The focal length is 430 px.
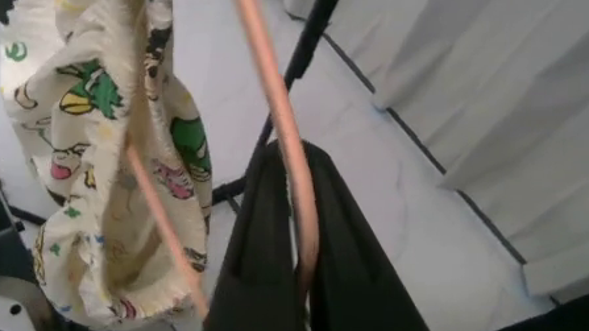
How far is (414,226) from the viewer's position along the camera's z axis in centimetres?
143.6

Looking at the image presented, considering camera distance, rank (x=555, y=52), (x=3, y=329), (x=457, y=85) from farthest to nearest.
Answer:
(x=457, y=85) > (x=555, y=52) > (x=3, y=329)

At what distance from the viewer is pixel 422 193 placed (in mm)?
1531

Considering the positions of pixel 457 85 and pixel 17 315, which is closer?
pixel 17 315

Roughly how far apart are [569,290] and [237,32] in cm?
139.3

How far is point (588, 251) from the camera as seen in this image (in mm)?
1264

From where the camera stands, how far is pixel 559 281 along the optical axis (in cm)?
130.2

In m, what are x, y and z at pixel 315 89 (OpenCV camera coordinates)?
(0.077, -0.295, 1.669)

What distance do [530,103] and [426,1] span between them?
43.6 cm

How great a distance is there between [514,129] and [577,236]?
360mm

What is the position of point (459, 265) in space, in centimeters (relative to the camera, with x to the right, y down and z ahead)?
(51.5, 31.6, 140.2)

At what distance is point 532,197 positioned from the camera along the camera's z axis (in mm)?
1399

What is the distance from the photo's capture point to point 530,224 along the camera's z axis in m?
1.428

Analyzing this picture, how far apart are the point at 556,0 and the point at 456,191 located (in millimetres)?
674

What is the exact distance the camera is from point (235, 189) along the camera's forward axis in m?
1.253

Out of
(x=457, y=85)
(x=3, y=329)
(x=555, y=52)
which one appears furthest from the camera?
(x=457, y=85)

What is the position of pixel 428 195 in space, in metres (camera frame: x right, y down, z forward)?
(0.460, 0.105, 1.531)

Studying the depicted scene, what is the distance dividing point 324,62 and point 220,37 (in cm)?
43.4

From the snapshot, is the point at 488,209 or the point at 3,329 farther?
the point at 488,209

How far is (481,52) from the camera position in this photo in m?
1.396

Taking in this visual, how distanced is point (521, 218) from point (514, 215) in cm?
2.0

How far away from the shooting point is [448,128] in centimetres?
155.9
